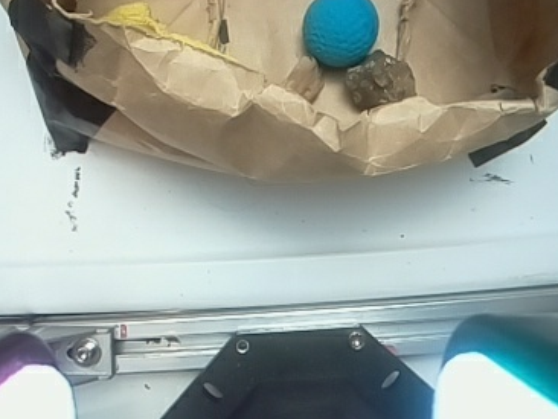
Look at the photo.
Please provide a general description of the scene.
The scene shows crumpled brown paper on a white surface, with a blue ball, small stone-like objects and a piece of yellow material lying on it. Pieces of black tape are attached at the paper's edges. A metal rail and a dark bracket appear in the lower part of the view, with brightly lit gripper parts at the bottom corners.
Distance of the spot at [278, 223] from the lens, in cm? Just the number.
28.5
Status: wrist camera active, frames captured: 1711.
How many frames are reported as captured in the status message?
The status message reports 1711 captured frames.
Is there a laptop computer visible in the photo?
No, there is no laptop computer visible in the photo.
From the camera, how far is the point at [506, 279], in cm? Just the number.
29.4
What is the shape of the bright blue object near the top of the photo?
Round, like a sphere.
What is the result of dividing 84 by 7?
Twelve.
